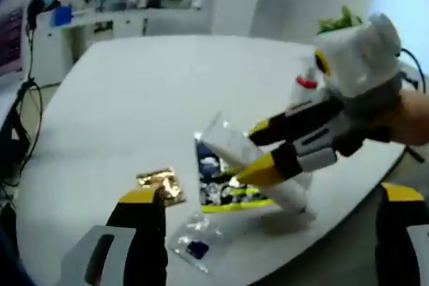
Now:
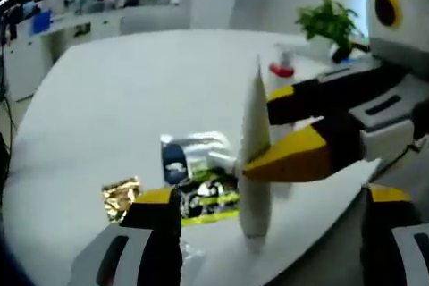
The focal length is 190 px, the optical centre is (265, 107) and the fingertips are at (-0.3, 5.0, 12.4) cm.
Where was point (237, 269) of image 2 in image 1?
[259, 252]
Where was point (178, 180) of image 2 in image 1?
[211, 173]
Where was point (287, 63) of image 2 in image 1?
[312, 77]
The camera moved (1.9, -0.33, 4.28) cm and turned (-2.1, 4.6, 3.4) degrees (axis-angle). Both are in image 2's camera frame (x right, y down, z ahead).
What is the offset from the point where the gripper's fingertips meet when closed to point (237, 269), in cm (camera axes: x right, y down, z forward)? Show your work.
Same point in image 1: (259, 252)
Lens distortion: too large to triangulate
Depth by eye ~ 14.7 cm
Right of the camera ~ -3.0 cm
Down from the camera ~ 17.4 cm
From the fingertips = (right, down, depth) - fingertips = (-3.0, 17.4, 14.7) - (-0.3, 5.0, 12.4) = (-2.7, 12.4, 2.3) cm
If I closed now, would that point be between the fingertips? no
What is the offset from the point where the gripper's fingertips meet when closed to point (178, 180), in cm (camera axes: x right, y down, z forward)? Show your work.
Same point in image 1: (211, 173)
Lens distortion: too large to triangulate
Depth by eye ~ 22.5 cm
Right of the camera ~ -11.8 cm
Down from the camera ~ 10.0 cm
From the fingertips = (right, down, depth) - fingertips = (-11.8, 10.0, 22.5) - (-0.3, 5.0, 12.4) = (-11.5, 5.0, 10.1) cm
If I closed now, would that point be between the fingertips? no
